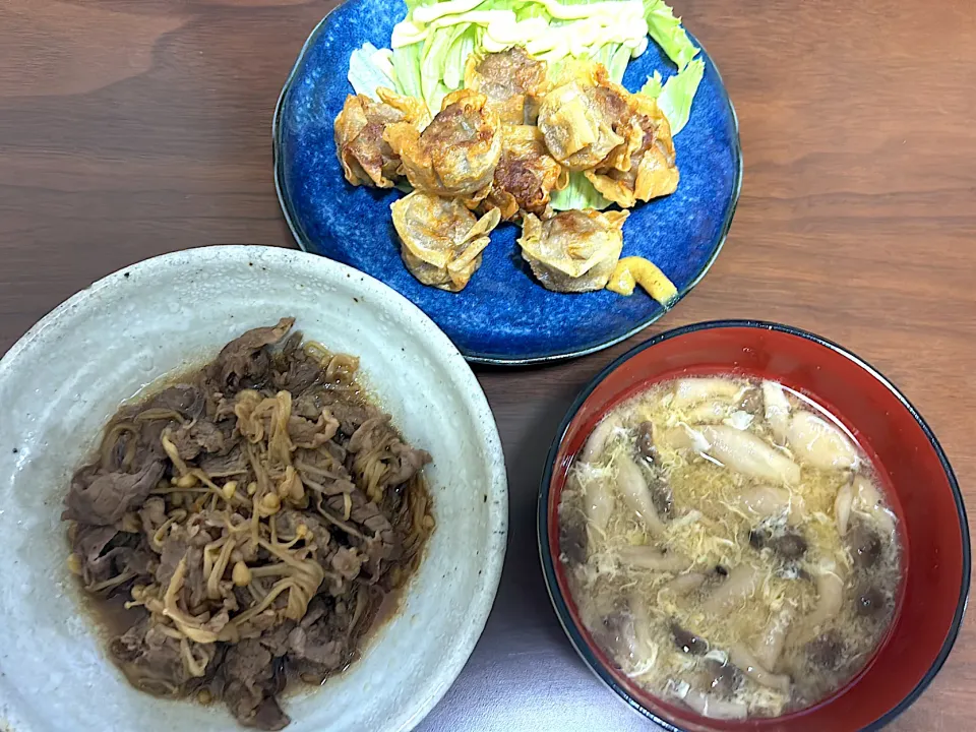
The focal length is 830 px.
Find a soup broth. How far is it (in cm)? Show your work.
Location: (730, 545)
Opposite edges: (608, 414), (849, 676)
Span in the image = √((849 − 608)² + (676 − 414)²) = 356 px
Physical span ≈ 10.3 cm
Distance = focal length × physical span / span in the image = 830 × 10.3 / 356 = 24.0 cm
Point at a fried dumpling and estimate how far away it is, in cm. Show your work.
Location: (451, 147)
Opposite edges: (405, 173), (497, 122)
Span in the image = √((497 − 405)² + (173 − 122)²) = 105 px
Physical span ≈ 3.5 cm
Distance = focal length × physical span / span in the image = 830 × 3.5 / 105 = 27.7 cm
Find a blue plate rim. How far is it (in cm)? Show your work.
Location: (499, 359)
Opposite edges: (276, 160), (711, 261)
Span in the image = √((711 − 276)² + (261 − 160)²) = 447 px
Physical span ≈ 14.8 cm
Distance = focal length × physical span / span in the image = 830 × 14.8 / 447 = 27.5 cm
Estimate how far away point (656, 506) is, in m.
0.243
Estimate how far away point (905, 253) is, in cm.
31.1
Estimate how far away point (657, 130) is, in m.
0.293
